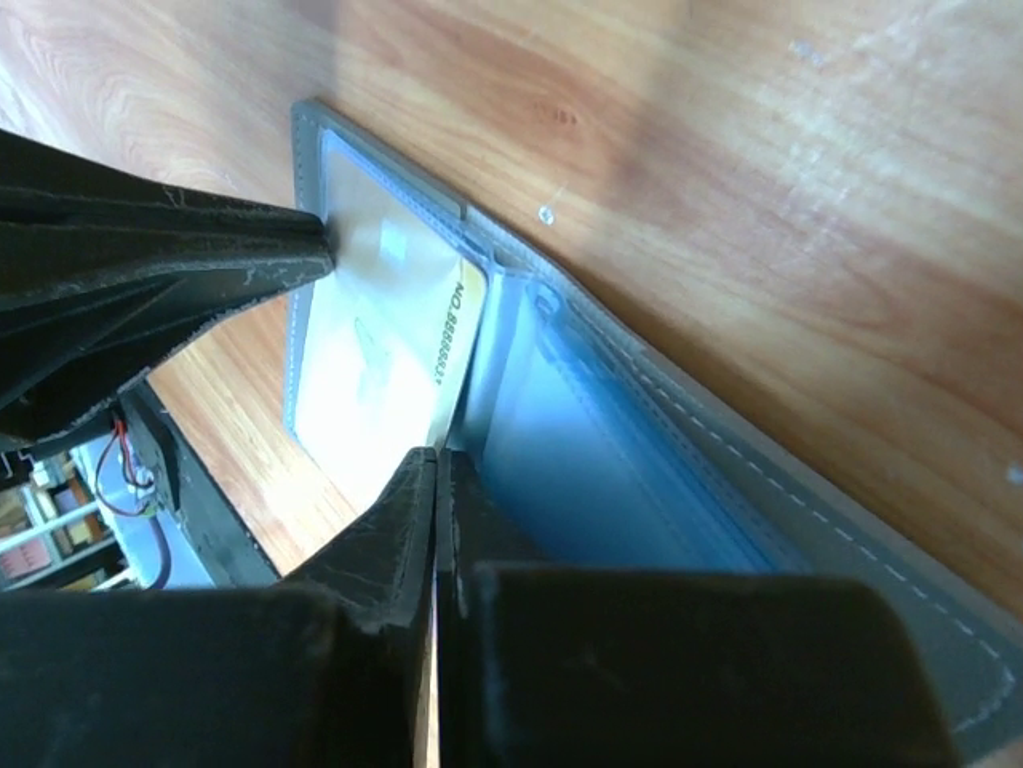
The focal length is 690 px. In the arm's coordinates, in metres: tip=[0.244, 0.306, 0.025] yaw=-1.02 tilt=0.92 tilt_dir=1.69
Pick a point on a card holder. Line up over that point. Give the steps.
Card holder: at (633, 472)
Spot straight below the gripper: (456, 439)
Offset right in the picture ≈ 0.051 m
Offset up in the picture ≈ 0.026 m (measured parallel to the ground, though from here the point appears below the landing spot)
Picture right, in the arm's axes = (cos(yaw), sin(yaw)) = (cos(-1.02), sin(-1.02)) = (0.523, -0.852)
Picture up, in the arm's axes = (-sin(yaw), cos(yaw)) = (0.852, 0.523)
Move = offset right × picture right + offset up × picture up = 0.051 × (0.523, -0.852) + 0.026 × (0.852, 0.523) = (0.049, -0.030) m
Goal = tip + move = (0.244, 0.306) + (0.049, -0.030) = (0.293, 0.276) m
Distance to move = √(0.049² + (-0.030)²) = 0.057 m
Already lined up (within 0.02 m)? 0.057 ≥ 0.02, so no
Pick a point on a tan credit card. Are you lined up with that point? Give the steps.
Tan credit card: at (394, 320)
Spot straight below the gripper: (456, 439)
Offset right in the picture ≈ -0.011 m
Offset up in the picture ≈ 0.029 m
Picture right, in the arm's axes = (cos(yaw), sin(yaw)) = (cos(-1.02), sin(-1.02)) = (0.523, -0.852)
Picture up, in the arm's axes = (-sin(yaw), cos(yaw)) = (0.852, 0.523)
Move = offset right × picture right + offset up × picture up = -0.011 × (0.523, -0.852) + 0.029 × (0.852, 0.523) = (0.019, 0.025) m
Goal = tip + move = (0.244, 0.306) + (0.019, 0.025) = (0.263, 0.331) m
Distance to move = √(0.019² + 0.025²) = 0.031 m
Lined up (within 0.02 m)? 0.031 ≥ 0.02, so no
